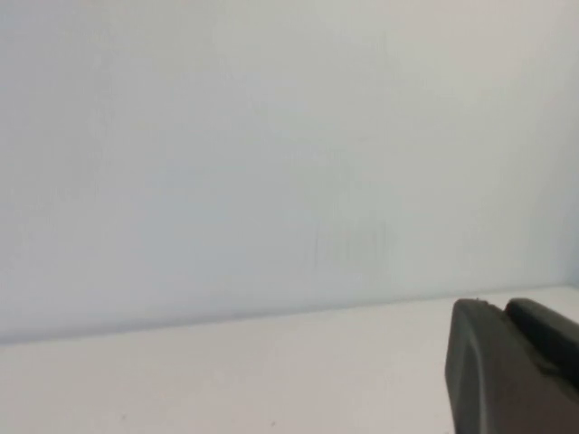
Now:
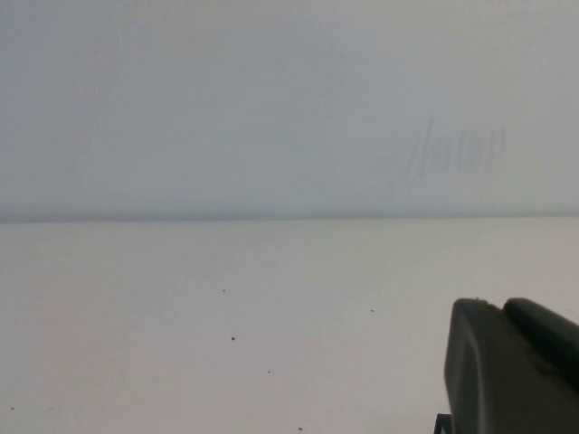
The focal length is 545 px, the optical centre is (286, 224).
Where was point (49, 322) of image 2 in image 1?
out of view
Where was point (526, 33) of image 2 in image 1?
[403, 149]
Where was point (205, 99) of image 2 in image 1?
[110, 221]
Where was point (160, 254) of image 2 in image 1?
[67, 382]
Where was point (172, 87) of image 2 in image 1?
[76, 213]
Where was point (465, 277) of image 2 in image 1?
[366, 380]
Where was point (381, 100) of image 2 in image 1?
[280, 212]
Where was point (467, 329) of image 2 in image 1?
on the gripper
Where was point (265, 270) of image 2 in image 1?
[176, 392]
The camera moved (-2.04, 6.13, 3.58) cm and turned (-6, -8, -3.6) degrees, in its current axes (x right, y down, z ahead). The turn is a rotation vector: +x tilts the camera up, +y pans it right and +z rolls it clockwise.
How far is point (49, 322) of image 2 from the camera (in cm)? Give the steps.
In image 1: out of view, so can't triangulate
Estimated depth ~ 47.6 cm
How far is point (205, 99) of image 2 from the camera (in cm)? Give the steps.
In image 1: (110, 221)
Lens distortion: small
With the camera's turn undone = (110, 221) rotated by (6, 8, 3.6) degrees = (192, 156)
Disparity in y = 156 - 99 = 57 px
Pixels from centre = 156 - 224 = -68 px
Depth = (focal length * move down - pixels from centre * move ahead) / disparity = (545 * 6.13 - (-68) * 3.58) / 57 = (3340.85 - (-243.44)) / 57 = 3584.29 / 57 = 62.9 cm
